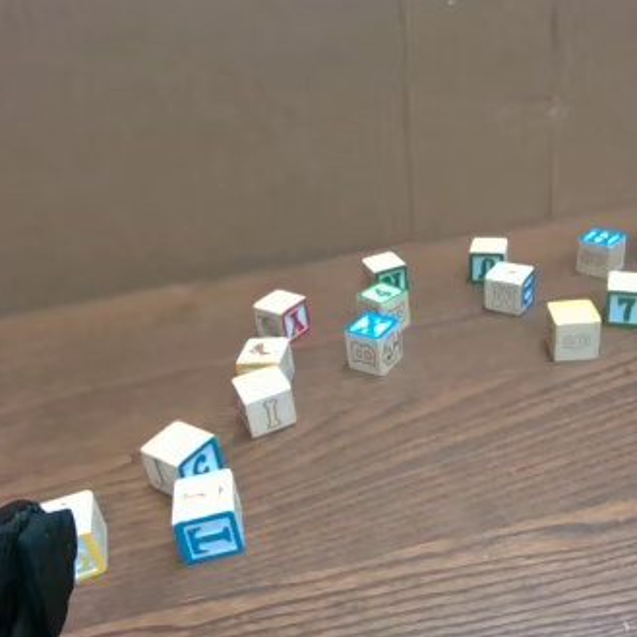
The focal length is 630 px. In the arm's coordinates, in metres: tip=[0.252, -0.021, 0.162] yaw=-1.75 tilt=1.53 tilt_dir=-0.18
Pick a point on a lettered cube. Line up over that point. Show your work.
Lettered cube: pixel (210, 535)
Where the gripper would land: below the picture
Offset right in the picture ≈ -0.086 m
Offset up in the picture ≈ 0.149 m
Picture right, in the arm's axes = (cos(yaw), sin(yaw)) = (cos(-1.75), sin(-1.75)) = (-0.178, -0.984)
Picture up, in the arm's axes = (-sin(yaw), cos(yaw)) = (0.984, -0.178)
Move = offset right * picture right + offset up * picture up = -0.086 * (-0.178, -0.984) + 0.149 * (0.984, -0.178) = (0.162, 0.058) m
Goal = tip + move = (0.252, -0.021) + (0.162, 0.058) = (0.414, 0.037) m
Length of the move = sqrt(0.162^2 + 0.058^2) = 0.172 m
Lined up before the move (within 0.02 m)? 0.172 >= 0.02, so no
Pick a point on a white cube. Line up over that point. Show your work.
White cube: pixel (266, 394)
Where the gripper would land: below the picture
Offset right in the picture ≈ -0.069 m
Offset up in the picture ≈ 0.248 m
Picture right, in the arm's axes = (cos(yaw), sin(yaw)) = (cos(-1.75), sin(-1.75)) = (-0.178, -0.984)
Picture up, in the arm's axes = (-sin(yaw), cos(yaw)) = (0.984, -0.178)
Move = offset right * picture right + offset up * picture up = -0.069 * (-0.178, -0.984) + 0.248 * (0.984, -0.178) = (0.256, 0.024) m
Goal = tip + move = (0.252, -0.021) + (0.256, 0.024) = (0.508, 0.003) m
Length of the move = sqrt(0.256^2 + 0.024^2) = 0.257 m
Lined up before the move (within 0.02 m)? 0.257 >= 0.02, so no
